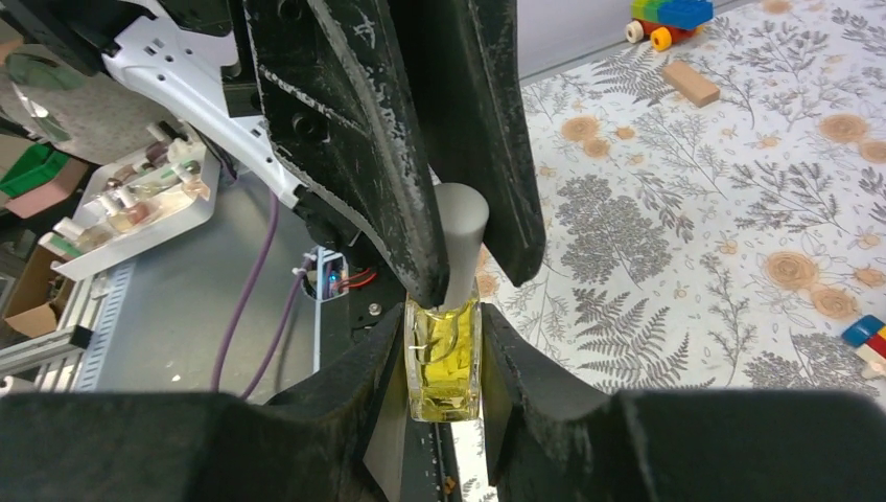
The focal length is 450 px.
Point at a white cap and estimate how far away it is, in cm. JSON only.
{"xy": [463, 206], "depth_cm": 9.8}
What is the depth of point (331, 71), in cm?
11.3
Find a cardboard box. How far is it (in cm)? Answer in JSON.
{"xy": [31, 314], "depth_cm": 169.8}
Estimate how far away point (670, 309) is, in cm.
41.9
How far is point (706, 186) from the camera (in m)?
0.472
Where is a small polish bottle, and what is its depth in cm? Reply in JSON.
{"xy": [90, 237], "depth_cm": 71.6}
